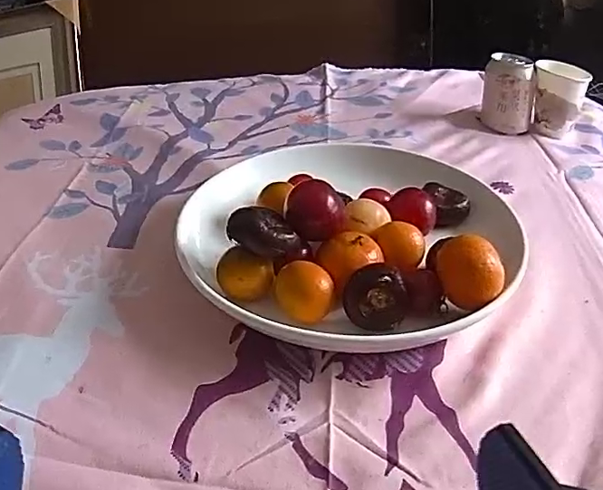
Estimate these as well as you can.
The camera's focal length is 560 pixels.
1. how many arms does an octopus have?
eight
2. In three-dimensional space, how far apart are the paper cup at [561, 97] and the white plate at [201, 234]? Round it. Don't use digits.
forty-seven centimetres
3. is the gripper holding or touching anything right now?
no, nothing
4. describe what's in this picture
A big white plate of mixed fruit sits on a table with a pink cloth patterned with deer and a tree, with a can and a cup near the back.
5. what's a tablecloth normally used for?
It covers a table to protect the surface and make it look nicer.
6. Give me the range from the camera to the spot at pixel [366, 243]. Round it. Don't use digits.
thirty-six centimetres
